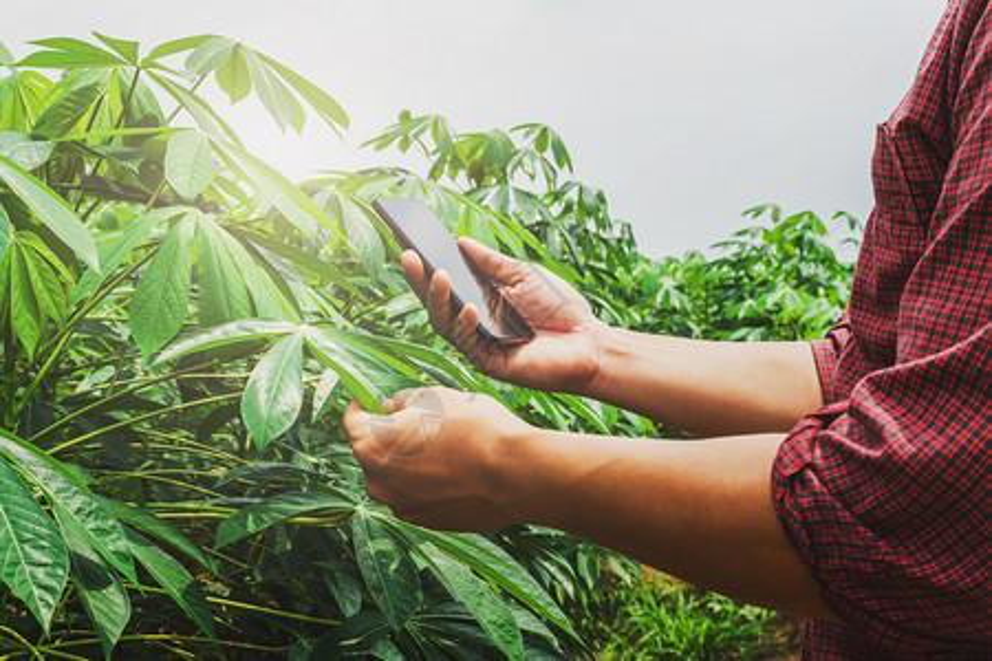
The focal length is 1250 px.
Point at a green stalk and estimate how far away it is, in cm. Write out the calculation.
Location: (117, 395)
Endpoints: (27, 439), (219, 360)
Apparent size = sqrt((219 - 27)^2 + (439 - 360)^2) = 208 px
Real size ≈ 13.4 cm
Depth = focal length * real size / apparent size = 1250 * 13.4 / 208 = 80.5 cm
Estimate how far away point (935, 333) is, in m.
0.596
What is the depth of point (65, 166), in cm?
89.8
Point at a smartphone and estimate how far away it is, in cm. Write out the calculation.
Location: (455, 265)
Endpoints: (386, 199), (521, 342)
Apparent size = sqrt((521 - 386)^2 + (342 - 199)^2) = 197 px
Real size ≈ 13.5 cm
Depth = focal length * real size / apparent size = 1250 * 13.5 / 197 = 85.7 cm
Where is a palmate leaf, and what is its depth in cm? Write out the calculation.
Location: (490, 567)
Endpoints: (384, 521), (576, 635)
Apparent size = sqrt((576 - 384)^2 + (635 - 521)^2) = 223 px
Real size ≈ 14.0 cm
Depth = focal length * real size / apparent size = 1250 * 14.0 / 223 = 78.5 cm
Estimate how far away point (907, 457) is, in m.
0.573
